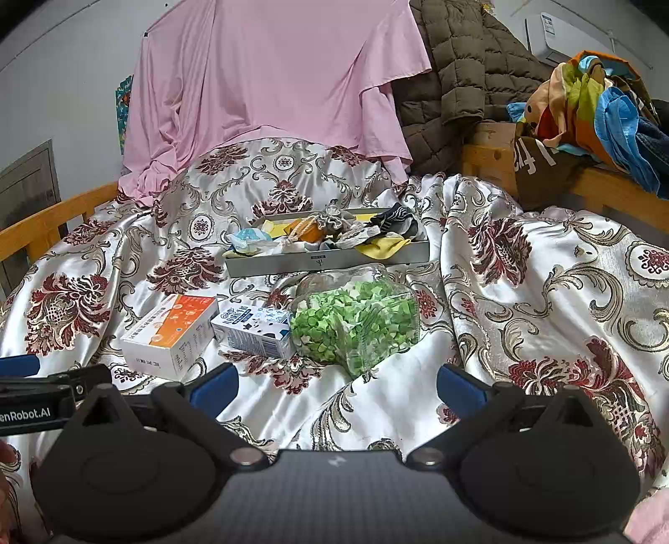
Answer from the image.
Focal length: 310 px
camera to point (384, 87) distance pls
About 81.2 cm
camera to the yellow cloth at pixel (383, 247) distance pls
About 47.1 cm
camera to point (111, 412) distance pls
About 6.5 cm
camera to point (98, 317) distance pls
About 32.6 cm
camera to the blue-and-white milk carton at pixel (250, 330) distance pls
About 35.1 cm
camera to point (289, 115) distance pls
About 104.6 cm
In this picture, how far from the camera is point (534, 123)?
About 43.1 cm
